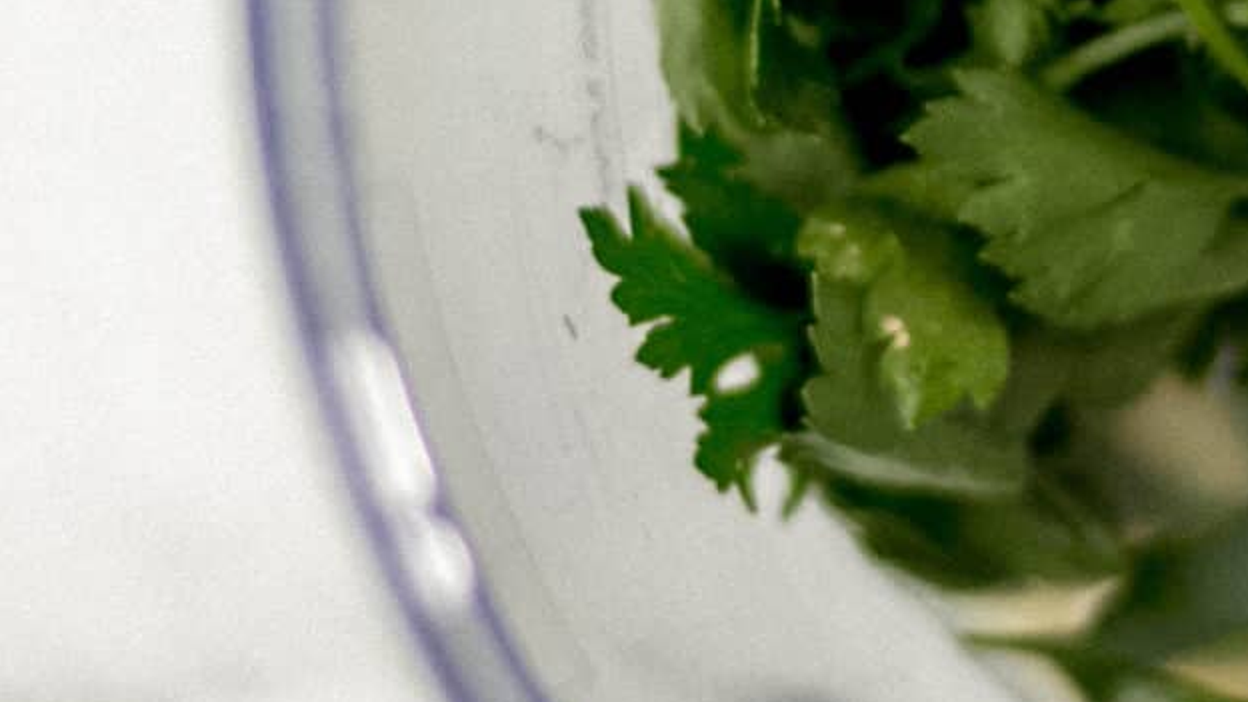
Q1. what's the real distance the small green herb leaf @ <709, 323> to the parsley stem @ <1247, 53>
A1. roughly 1.6 inches

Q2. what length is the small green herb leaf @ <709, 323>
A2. I'd guess 0.9 inches.

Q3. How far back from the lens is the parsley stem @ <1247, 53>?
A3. Depth: 15.3 inches.

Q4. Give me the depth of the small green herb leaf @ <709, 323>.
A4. 15.1 inches.

